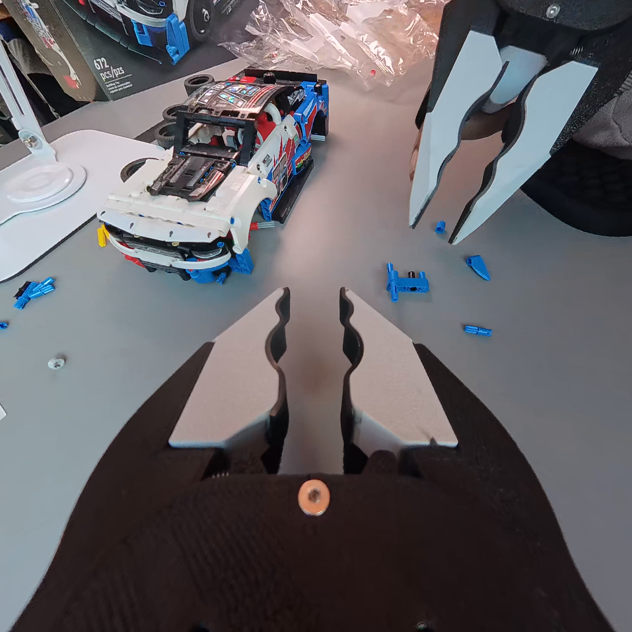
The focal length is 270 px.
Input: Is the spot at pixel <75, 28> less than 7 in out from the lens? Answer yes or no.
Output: no
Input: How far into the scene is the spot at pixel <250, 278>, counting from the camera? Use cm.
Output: 21.6 cm
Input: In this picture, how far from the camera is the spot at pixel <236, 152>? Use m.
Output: 0.218 m
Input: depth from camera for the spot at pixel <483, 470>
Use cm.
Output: 5.8 cm
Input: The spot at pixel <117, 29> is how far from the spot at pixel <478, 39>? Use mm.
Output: 480 mm
